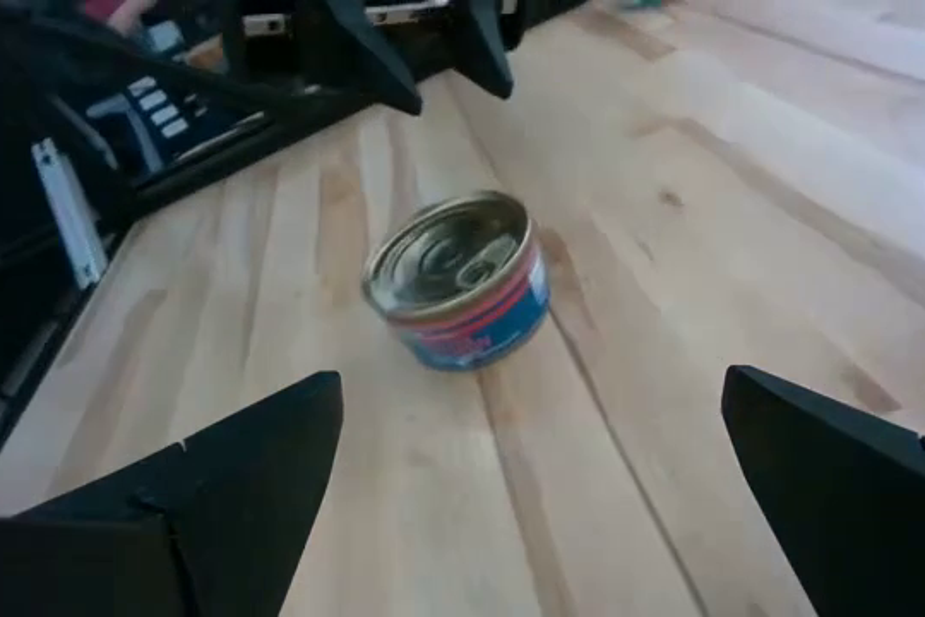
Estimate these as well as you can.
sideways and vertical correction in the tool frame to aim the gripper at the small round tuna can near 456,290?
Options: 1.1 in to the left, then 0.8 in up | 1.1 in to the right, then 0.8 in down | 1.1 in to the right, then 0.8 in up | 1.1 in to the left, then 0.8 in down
1.1 in to the left, then 0.8 in down
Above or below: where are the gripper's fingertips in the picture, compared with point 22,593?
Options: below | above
above
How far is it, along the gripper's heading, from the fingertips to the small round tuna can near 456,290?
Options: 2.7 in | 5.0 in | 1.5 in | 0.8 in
5.0 in
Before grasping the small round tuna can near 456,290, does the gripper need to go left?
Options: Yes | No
Yes
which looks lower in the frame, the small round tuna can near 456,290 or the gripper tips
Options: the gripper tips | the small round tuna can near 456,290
the gripper tips
